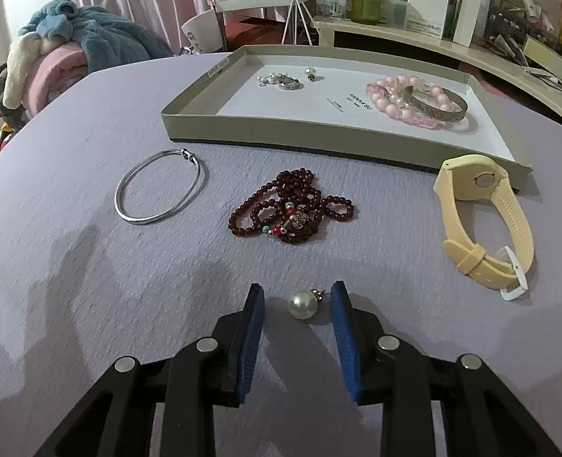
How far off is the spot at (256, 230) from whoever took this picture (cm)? 15.4 cm
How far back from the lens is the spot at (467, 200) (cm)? 15.4 cm
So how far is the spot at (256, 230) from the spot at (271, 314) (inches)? 1.9 in
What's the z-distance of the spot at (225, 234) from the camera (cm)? 15.5 cm
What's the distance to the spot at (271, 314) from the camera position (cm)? 12.5 cm
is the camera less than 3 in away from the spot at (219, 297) no
